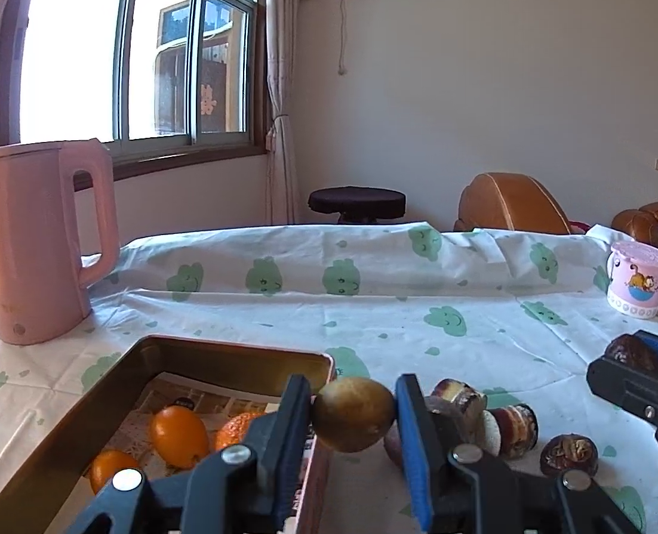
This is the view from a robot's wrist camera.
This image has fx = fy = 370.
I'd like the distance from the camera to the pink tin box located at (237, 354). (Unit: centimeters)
24.3 centimeters
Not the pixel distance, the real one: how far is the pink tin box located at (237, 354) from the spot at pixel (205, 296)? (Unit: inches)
7.0 inches
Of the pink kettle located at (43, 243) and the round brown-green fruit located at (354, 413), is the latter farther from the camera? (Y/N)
N
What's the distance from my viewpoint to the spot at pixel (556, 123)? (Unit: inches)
80.4 inches
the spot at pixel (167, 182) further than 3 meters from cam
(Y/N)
N
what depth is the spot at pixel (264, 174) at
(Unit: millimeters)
2366 millimeters
